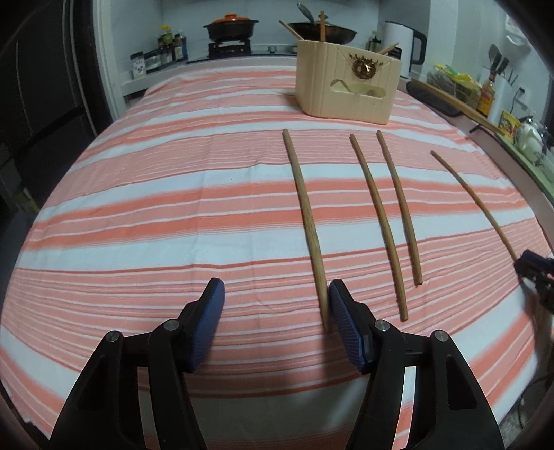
Between the cream utensil holder at pixel (346,90) and the spot at pixel (187,86), the object deeper in the scene is the spot at pixel (187,86).
The distance from the camera to the spot at pixel (419,120) exceeds that to the spot at pixel (344,165) by 5.6 inches.
From the lens, the spot at pixel (425,294) is about 4.6 inches away.
Of the spot at pixel (316,174) and the spot at pixel (95,262), nearest the camera position is the spot at pixel (95,262).
A string stretched from the spot at pixel (316,174) to the cream utensil holder at pixel (346,90) would measure 7.2 inches.
The spot at pixel (382,373) lies at roughly 2.0 inches from the camera.
The actual distance between the spot at pixel (187,86) and the spot at pixel (344,165) is close to 20.6 inches.
Between the spot at pixel (382,373) and the spot at pixel (95,262), the distance is 7.7 inches.
